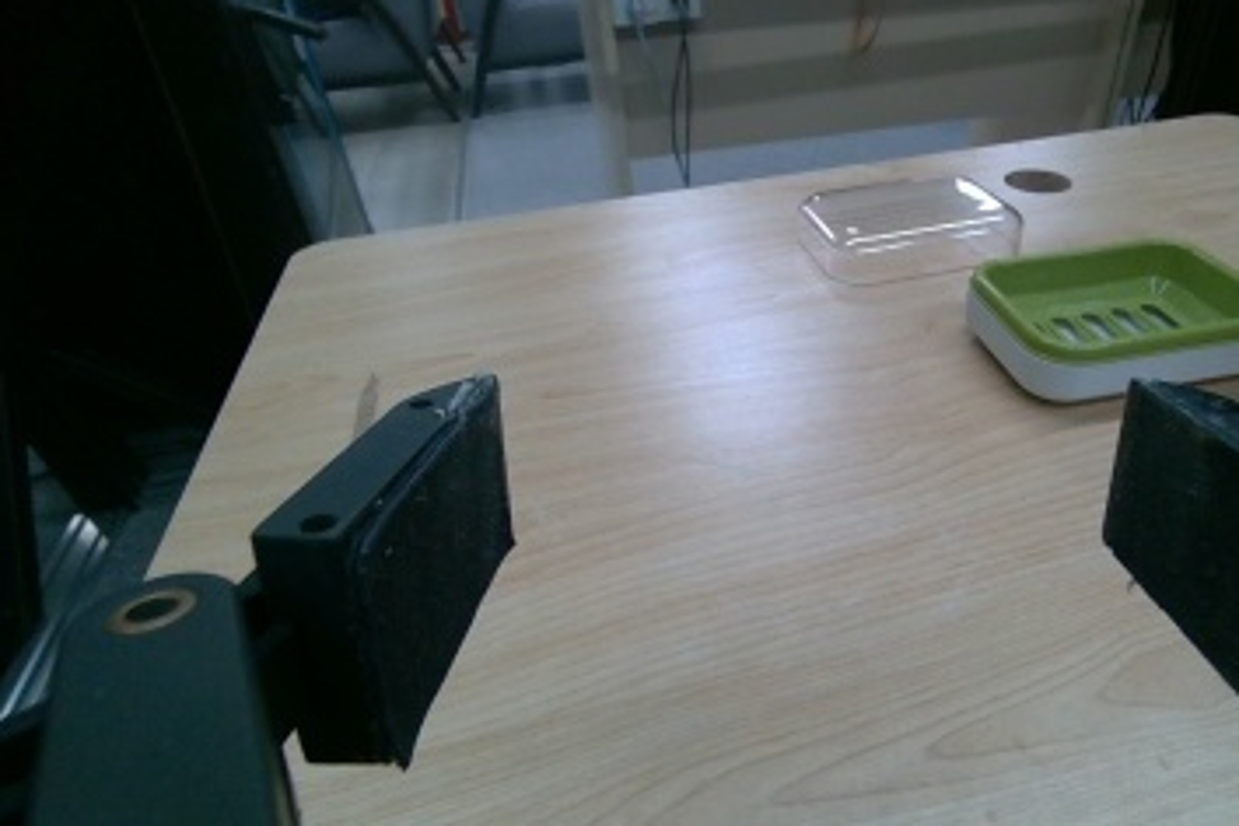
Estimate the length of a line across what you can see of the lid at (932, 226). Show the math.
Actual size ≈ 13.8 cm
Edges: (803, 244), (1021, 215)
Size in the image = √((1021 - 803)² + (244 - 215)²) = 220 px
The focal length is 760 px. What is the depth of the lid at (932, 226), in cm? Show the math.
Distance from the camera = focal length × actual size / size in the image = 760 × 13.8 / 220 = 47.7 cm
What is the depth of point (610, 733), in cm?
23.6
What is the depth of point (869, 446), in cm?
34.0
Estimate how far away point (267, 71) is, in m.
1.24
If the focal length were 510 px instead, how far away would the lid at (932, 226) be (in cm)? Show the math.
Distance from the camera = focal length × actual size / size in the image = 510 × 13.8 / 220 = 32.0 cm
